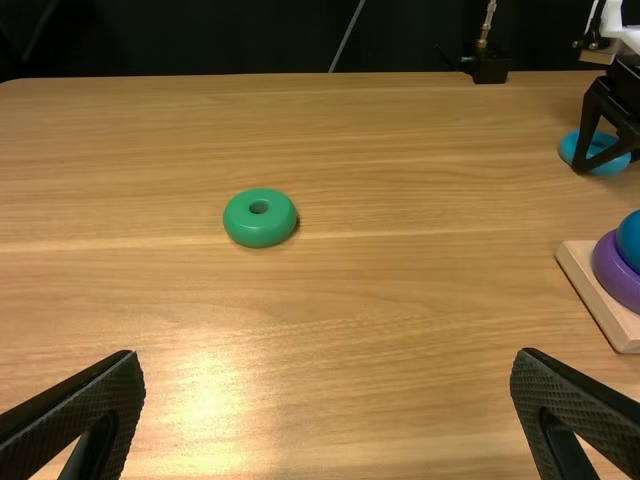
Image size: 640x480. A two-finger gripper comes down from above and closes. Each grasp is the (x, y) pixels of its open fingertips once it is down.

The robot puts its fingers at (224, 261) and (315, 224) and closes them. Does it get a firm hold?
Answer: No

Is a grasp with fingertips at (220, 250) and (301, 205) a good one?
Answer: Yes

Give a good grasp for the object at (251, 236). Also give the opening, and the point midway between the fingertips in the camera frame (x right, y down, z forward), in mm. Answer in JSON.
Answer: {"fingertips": [[211, 229], [309, 217]], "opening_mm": 79, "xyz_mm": [-50, -12, 317]}

